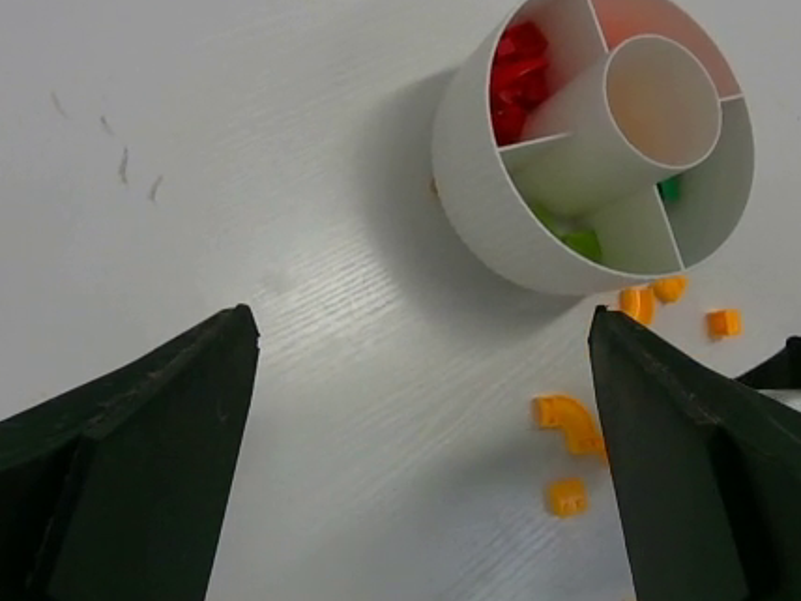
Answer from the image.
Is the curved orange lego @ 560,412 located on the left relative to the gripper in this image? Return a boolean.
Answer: false
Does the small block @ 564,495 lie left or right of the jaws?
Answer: Right for the small block @ 564,495.
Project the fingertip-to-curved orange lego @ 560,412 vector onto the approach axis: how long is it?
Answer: Something like 9.7cm.
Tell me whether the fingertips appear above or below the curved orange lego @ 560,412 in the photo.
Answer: The fingertips appear above the curved orange lego @ 560,412 in the photo.
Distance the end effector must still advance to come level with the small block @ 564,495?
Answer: Roughly 5.8cm ahead of the tips.
